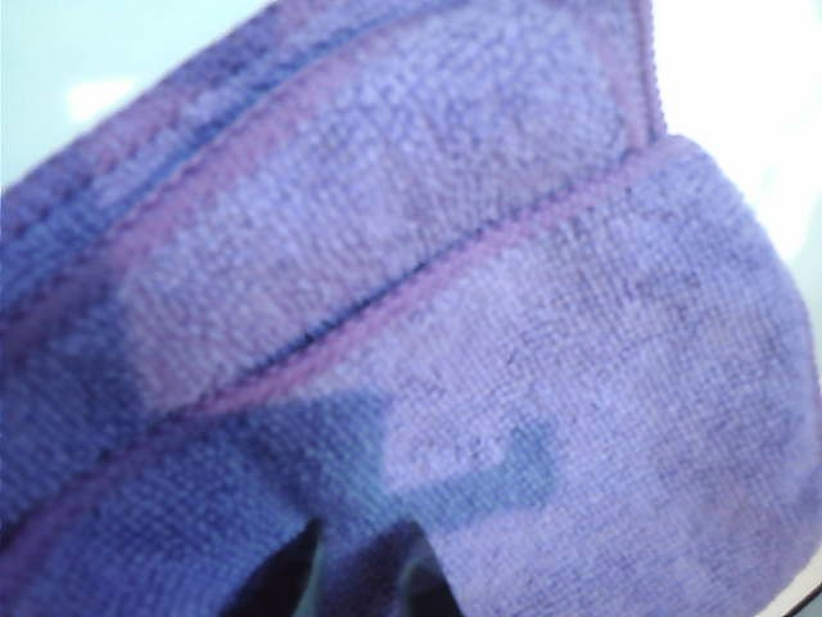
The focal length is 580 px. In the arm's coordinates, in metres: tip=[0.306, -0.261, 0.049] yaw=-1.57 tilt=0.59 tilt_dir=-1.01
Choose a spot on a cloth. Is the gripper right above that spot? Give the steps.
Cloth: pixel (514, 323)
Going straight down, the gripper lands at: (348, 522)
Error right in the image: about 0.032 m
Error up in the image: about 0.032 m
Image right, in the arm's axes = (cos(yaw), sin(yaw)) = (cos(-1.57), sin(-1.57)) = (0.001, -1.000)
Image up, in the arm's axes = (-sin(yaw), cos(yaw)) = (1.000, 0.001)
Move = error right * image right + error up * image up = 0.032 * (0.001, -1.000) + 0.032 * (1.000, 0.001) = (0.032, -0.032) m
Goal = tip + move = (0.306, -0.261) + (0.032, -0.032) = (0.338, -0.293) m
Length of the move = sqrt(0.032^2 + (-0.032)^2) = 0.045 m
Lined up (within 0.02 m)? 0.045 >= 0.02, so no
